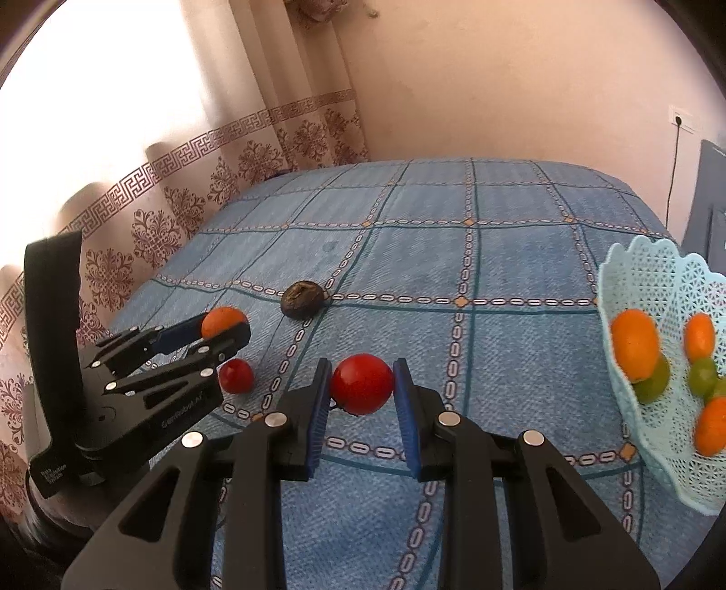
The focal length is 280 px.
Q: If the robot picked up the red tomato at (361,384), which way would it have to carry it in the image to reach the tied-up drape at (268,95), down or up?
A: up
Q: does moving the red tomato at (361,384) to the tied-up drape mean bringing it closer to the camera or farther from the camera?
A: farther
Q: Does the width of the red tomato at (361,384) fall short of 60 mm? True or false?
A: true
